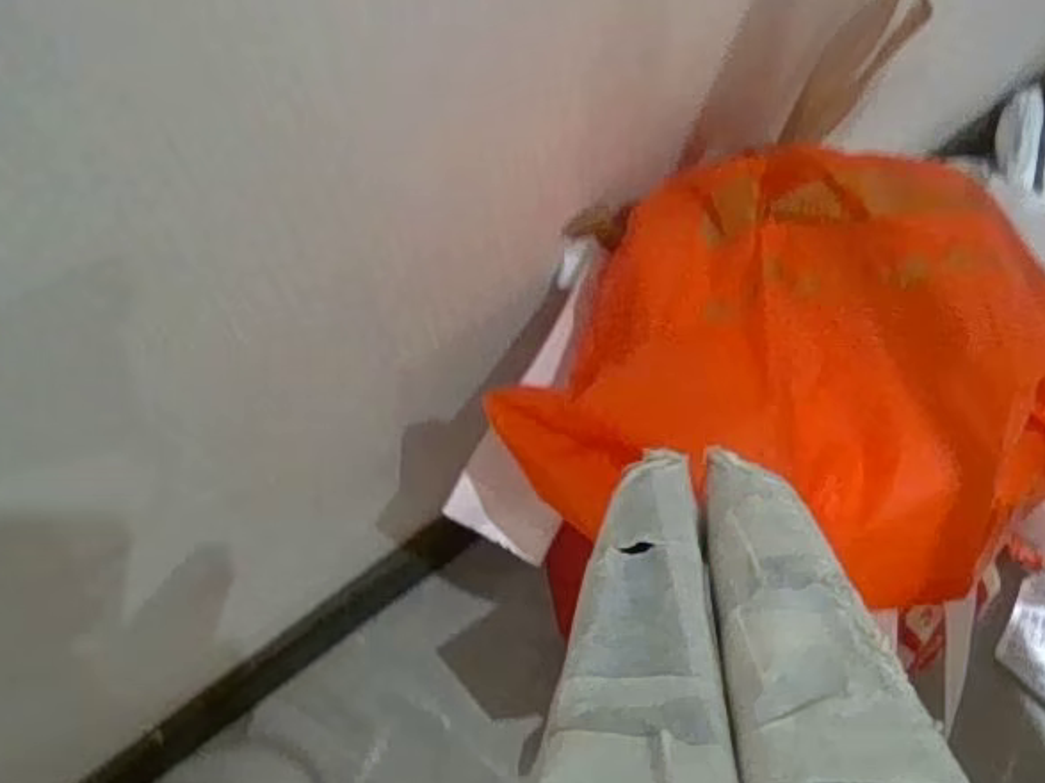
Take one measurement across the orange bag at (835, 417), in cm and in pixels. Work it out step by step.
Real size ≈ 19.8 cm
Edges: (634, 209), (982, 568)
Size in the image = √((982 − 634)² + (568 − 209)²) = 500 px
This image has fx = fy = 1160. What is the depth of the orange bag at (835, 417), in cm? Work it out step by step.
Depth = focal length × real size / size in the image = 1160 × 19.8 / 500 = 45.9 cm
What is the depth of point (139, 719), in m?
0.637
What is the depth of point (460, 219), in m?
0.442
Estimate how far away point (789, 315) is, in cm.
43.7
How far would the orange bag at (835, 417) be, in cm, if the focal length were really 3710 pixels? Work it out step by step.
Depth = focal length × real size / size in the image = 3710 × 19.8 / 500 = 146.9 cm
